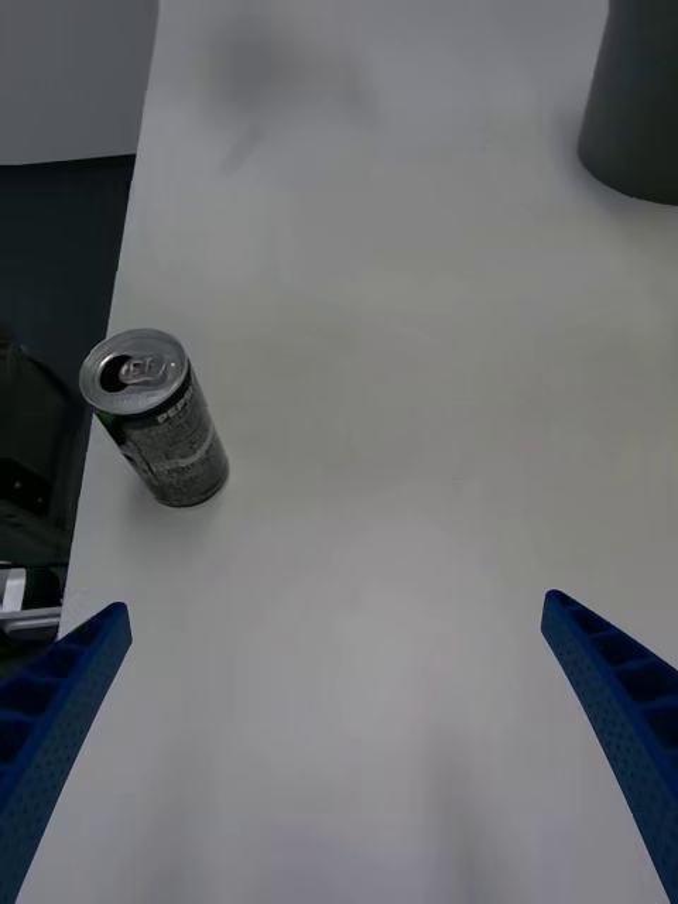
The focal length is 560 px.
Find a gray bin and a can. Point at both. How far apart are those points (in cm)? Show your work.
Gray bin: pixel (636, 98), depth ≈ 43.6 cm
Can: pixel (151, 420), depth ≈ 26.0 cm
Gap in the image plane ≈ 42.2 cm
Depth gap = 43.6 - 26.0 = 17.6 cm
Straight-line distance = √(gap in the image plane² + depth gap²) = √(42.2² + 17.6²) = 45.7 cm
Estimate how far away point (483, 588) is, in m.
0.31
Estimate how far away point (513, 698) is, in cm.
27.8
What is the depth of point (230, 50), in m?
0.64
